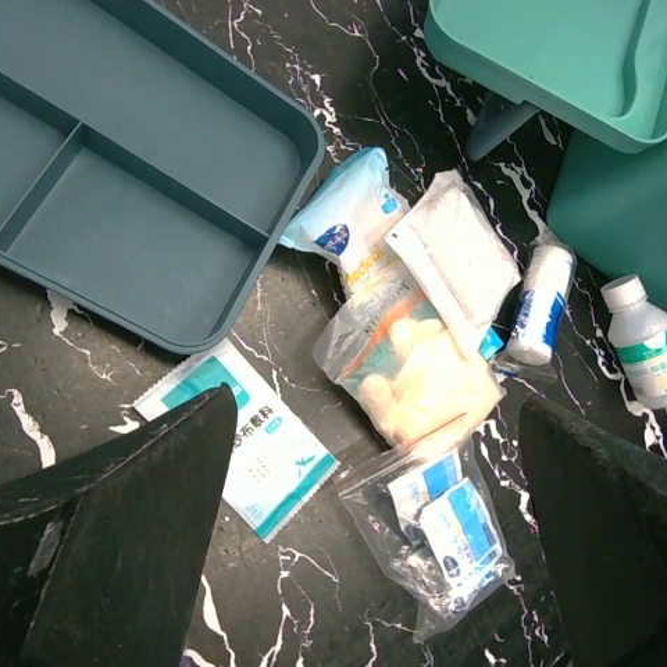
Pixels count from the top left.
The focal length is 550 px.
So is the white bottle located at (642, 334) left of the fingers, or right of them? Right
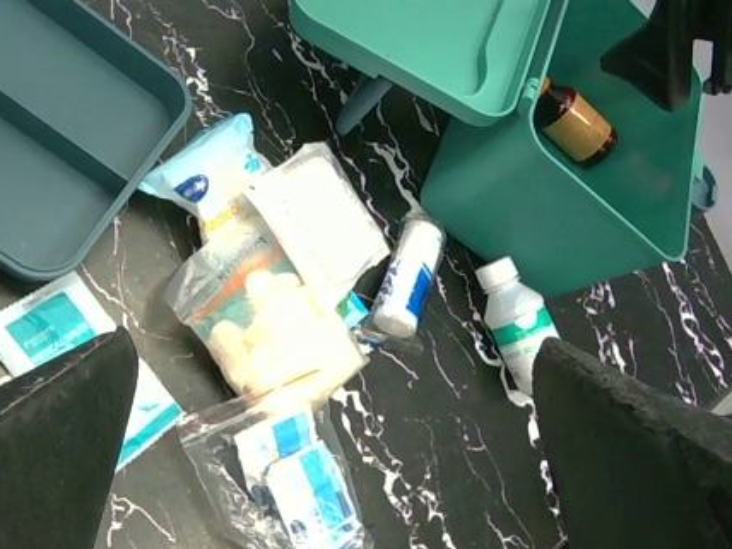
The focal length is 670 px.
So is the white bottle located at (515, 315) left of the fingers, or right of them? Right
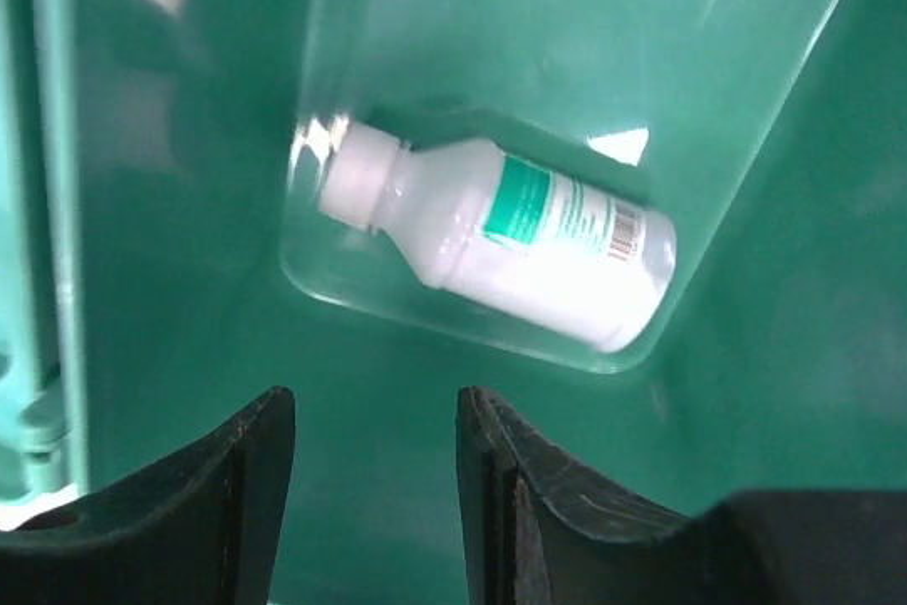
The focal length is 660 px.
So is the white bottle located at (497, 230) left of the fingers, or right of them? Right
